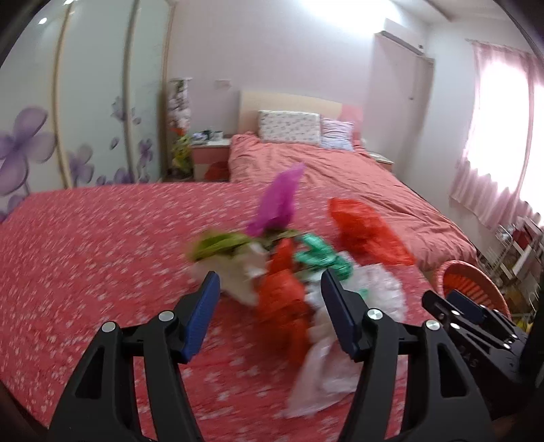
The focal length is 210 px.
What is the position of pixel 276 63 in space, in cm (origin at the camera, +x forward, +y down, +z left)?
(184.5, -175.9, -6.1)

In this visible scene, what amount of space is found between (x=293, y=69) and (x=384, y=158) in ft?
5.23

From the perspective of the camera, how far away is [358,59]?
185.6cm

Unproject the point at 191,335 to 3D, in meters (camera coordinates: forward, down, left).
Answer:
(0.070, 0.045, 0.031)

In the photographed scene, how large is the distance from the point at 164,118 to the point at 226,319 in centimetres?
244.3

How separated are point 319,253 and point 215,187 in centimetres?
32.7

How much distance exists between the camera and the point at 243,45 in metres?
1.67

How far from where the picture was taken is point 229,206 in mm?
428

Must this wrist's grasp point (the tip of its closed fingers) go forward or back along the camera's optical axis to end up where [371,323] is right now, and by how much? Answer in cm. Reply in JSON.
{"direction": "back", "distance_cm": 6.0}

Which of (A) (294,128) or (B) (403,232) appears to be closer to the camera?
(B) (403,232)

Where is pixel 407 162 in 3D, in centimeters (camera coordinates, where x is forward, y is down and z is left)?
(274.3, -95.7, -217.8)

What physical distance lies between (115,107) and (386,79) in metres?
3.05

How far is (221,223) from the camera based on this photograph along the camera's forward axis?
0.38m

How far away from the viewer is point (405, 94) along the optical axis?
2137 millimetres

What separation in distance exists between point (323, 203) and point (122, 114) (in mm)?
1611

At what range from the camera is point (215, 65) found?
5.765ft

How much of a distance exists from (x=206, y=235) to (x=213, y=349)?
0.13m

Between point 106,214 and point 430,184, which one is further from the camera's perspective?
point 430,184

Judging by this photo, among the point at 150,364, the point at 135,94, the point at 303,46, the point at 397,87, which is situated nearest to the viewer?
the point at 150,364

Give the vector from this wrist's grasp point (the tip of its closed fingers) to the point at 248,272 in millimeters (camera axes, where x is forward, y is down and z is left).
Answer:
(93, 20, 25)

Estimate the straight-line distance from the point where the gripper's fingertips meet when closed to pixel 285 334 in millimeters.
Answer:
84

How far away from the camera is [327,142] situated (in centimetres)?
214.3

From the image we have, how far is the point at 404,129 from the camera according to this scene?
244.9 centimetres

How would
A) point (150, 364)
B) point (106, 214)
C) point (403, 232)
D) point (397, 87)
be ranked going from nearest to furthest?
point (150, 364) → point (106, 214) → point (403, 232) → point (397, 87)

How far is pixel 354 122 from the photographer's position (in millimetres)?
2258

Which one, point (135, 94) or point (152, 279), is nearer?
point (152, 279)

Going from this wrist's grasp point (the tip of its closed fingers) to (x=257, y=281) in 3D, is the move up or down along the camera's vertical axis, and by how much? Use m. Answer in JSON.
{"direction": "down", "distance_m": 0.028}
